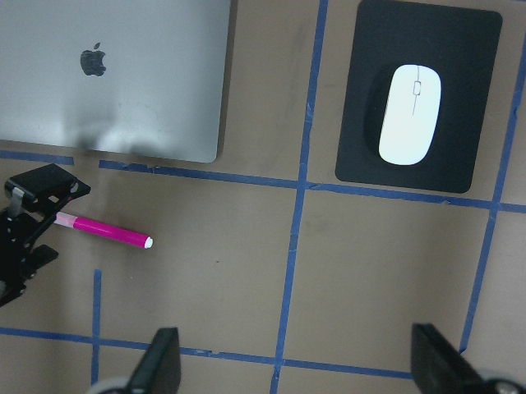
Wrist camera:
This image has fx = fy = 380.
**Question:** Please tell me how long the mouse is. In inches, please.
**Answer:** 4.5

**Question:** What's the grasp width for the mouse in inches?
**Answer:** 2.3

